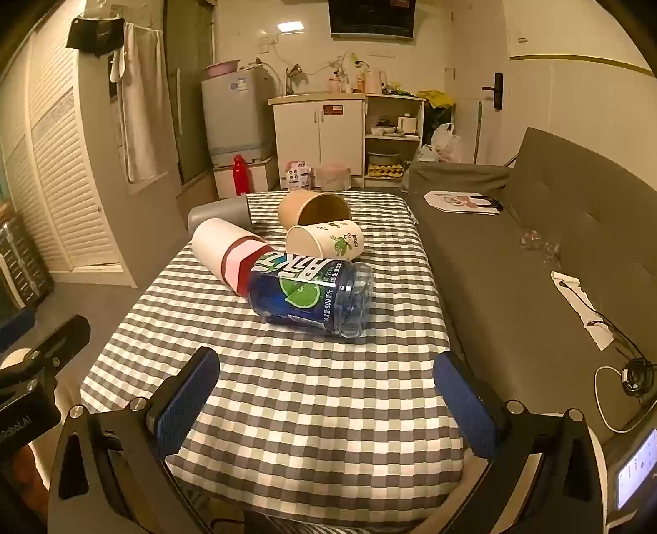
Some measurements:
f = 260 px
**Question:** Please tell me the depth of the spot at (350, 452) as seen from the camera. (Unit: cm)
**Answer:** About 14.9 centimetres.

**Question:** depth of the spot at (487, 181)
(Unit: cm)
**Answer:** About 104.2 centimetres.

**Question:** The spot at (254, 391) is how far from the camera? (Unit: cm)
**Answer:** About 19.3 centimetres.

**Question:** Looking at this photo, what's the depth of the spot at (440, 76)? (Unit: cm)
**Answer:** About 168.8 centimetres.

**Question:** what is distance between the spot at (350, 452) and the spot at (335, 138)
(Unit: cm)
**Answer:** About 202.2 centimetres.

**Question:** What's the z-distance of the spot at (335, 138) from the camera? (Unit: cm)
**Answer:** About 182.0 centimetres.

